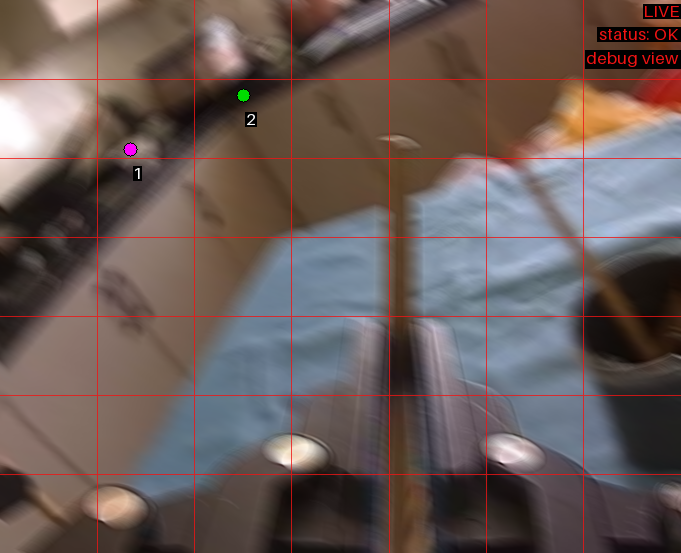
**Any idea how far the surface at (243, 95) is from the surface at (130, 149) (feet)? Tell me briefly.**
That's roughly 1.3 feet.

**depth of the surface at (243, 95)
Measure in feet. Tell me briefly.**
5.7 feet, roughly.

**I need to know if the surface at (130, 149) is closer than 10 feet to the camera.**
Yep.

